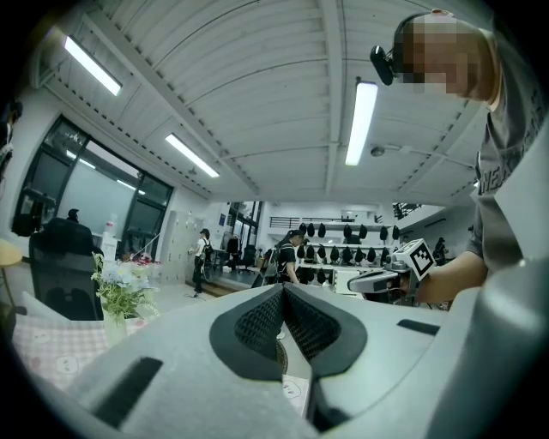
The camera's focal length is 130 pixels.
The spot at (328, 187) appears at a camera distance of 2.84 meters.
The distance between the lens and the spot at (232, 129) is 1.74 meters.
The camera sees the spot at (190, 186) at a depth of 3.38 meters.
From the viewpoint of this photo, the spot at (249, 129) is 1.76 meters away.
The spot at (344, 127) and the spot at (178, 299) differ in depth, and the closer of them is the spot at (344, 127).
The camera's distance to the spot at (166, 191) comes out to 2.95 meters.
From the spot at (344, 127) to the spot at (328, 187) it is 1.48 meters.
